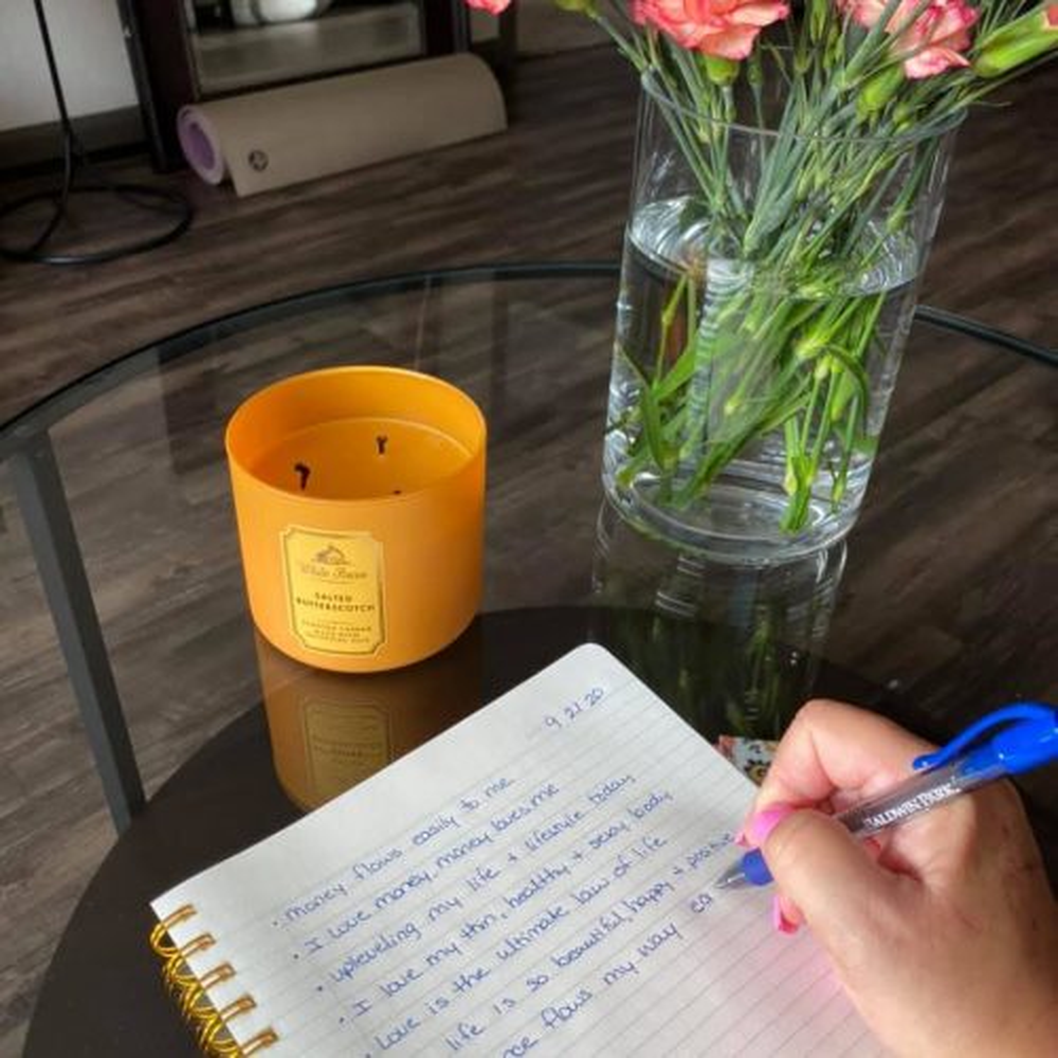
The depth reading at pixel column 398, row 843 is 66.4 centimetres.
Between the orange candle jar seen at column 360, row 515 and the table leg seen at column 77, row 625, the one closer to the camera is the orange candle jar.
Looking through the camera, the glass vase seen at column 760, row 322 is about 73.0 centimetres away.
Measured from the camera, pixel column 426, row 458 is 77.3 centimetres away.
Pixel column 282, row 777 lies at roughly 73.0 centimetres from the camera.
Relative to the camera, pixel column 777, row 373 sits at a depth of 74.3 centimetres.
